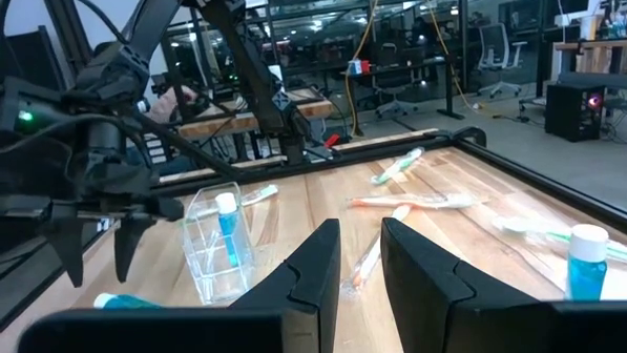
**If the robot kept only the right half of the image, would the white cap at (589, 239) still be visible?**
yes

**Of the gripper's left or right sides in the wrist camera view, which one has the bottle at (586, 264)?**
right

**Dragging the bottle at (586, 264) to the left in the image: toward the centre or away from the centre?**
toward the centre

